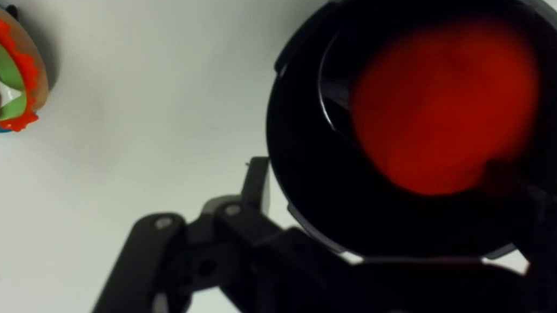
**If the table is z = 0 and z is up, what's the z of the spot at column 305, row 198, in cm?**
7.6 centimeters.

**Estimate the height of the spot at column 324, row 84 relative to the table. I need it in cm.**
2.2 centimeters.

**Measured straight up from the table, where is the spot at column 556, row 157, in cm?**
7.7 centimeters.

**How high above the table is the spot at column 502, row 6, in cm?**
6.5 centimeters.

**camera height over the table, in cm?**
21.4 centimeters.

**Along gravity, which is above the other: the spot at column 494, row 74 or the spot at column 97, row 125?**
The spot at column 494, row 74.

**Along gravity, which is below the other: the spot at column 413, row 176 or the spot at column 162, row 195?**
The spot at column 162, row 195.

